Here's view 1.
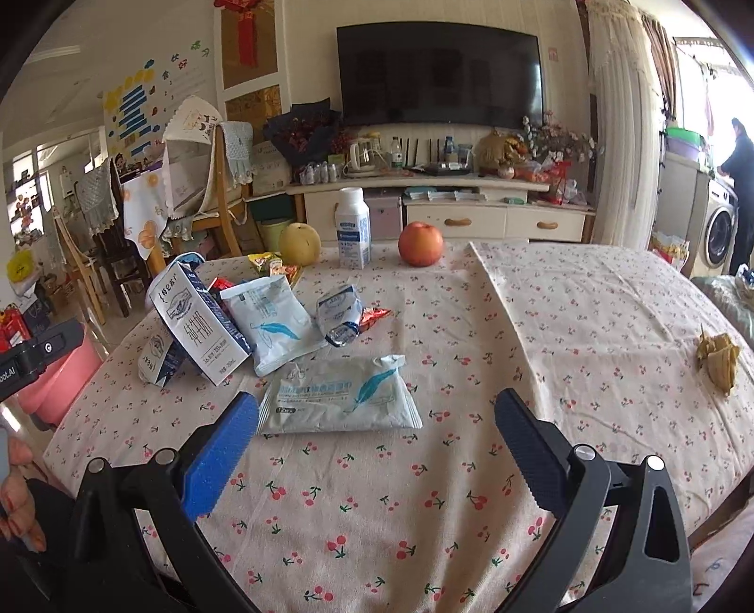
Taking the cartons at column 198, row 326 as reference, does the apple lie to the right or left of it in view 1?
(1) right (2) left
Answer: (1)
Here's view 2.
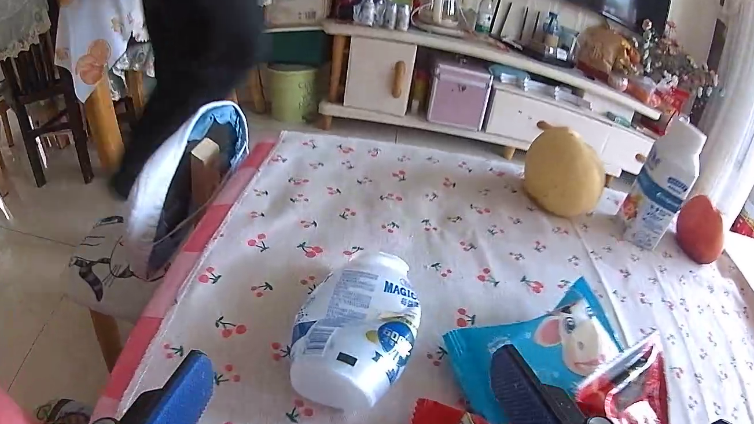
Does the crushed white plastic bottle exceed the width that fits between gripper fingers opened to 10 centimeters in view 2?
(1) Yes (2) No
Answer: (2)
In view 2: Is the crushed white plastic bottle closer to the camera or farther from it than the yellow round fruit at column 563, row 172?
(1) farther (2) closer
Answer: (2)
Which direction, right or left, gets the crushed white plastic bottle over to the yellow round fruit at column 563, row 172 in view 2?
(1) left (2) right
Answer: (2)
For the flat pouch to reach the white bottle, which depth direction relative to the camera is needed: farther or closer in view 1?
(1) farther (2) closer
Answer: (1)
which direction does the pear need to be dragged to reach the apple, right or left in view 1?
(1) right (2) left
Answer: (1)
